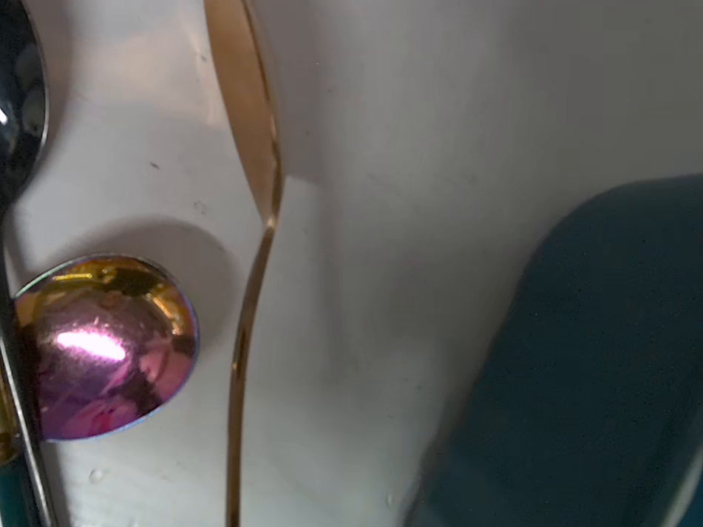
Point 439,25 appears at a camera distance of 14.0 centimetres.
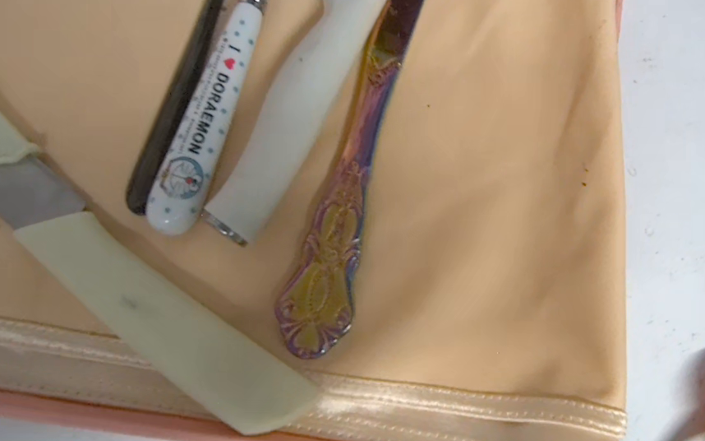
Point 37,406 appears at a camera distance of 20.2 centimetres.
